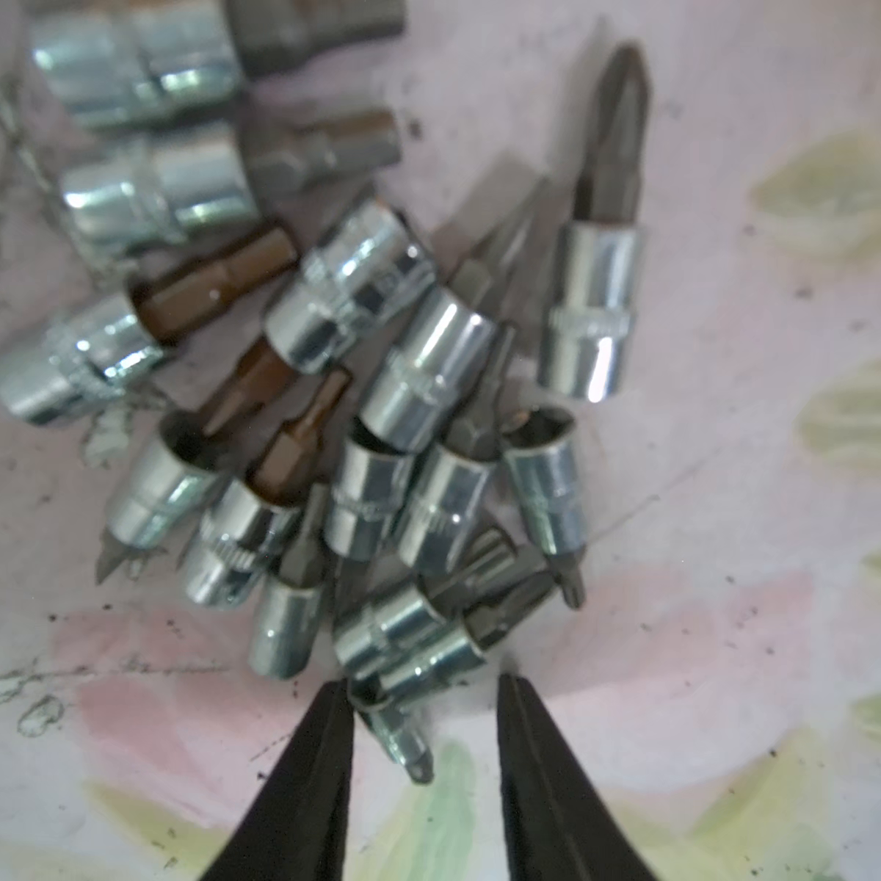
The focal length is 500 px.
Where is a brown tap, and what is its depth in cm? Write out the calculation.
Location: (178, 304)
Endpoints: (144, 325), (289, 236)
Size in pixels = sqrt((289 - 144)**2 + (325 - 236)**2) = 170 px
Real size ~ 1.9 cm
Distance = focal length * real size / size in pixels = 500 * 1.9 / 170 = 5.6 cm
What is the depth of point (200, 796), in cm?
11.5
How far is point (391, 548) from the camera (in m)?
0.08
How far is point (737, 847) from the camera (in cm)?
12.4
